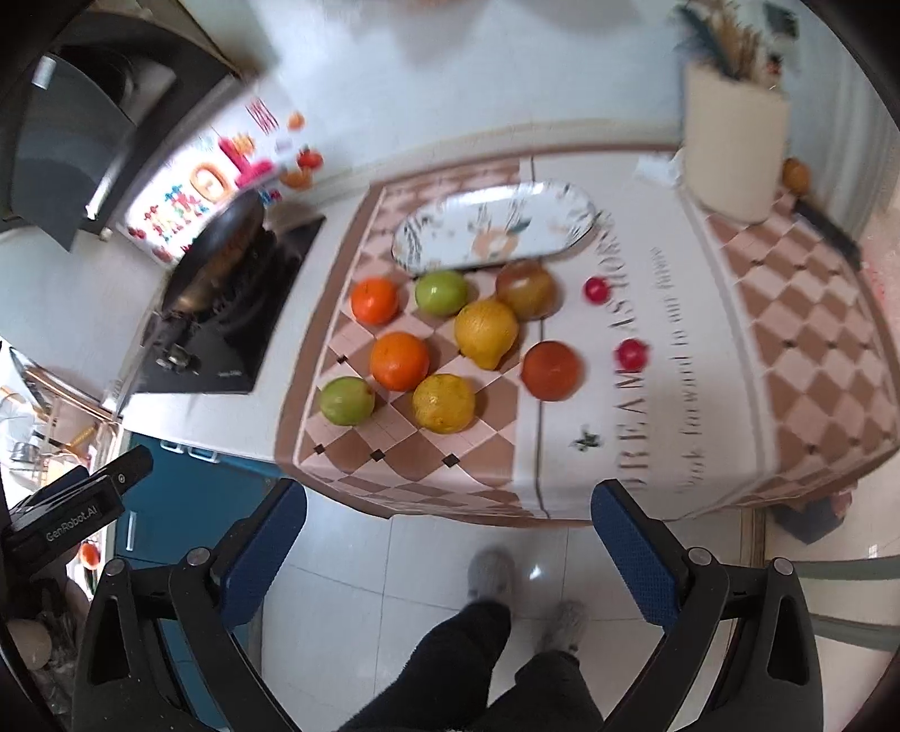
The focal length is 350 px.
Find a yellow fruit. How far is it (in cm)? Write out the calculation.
Position in the image: (485, 329)
Opposite edges: (466, 356), (503, 304)
Size in pixels = √((503 - 466)² + (356 - 304)²) = 64 px
Actual size ≈ 6.2 cm
Depth = focal length · actual size / size in pixels = 350 · 6.2 / 64 = 33.9 cm
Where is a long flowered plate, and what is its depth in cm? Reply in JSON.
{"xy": [485, 227], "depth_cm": 44.2}
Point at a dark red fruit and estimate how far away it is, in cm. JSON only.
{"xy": [633, 354], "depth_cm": 28.8}
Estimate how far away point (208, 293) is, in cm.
47.8
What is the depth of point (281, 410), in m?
0.437
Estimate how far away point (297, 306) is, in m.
0.528
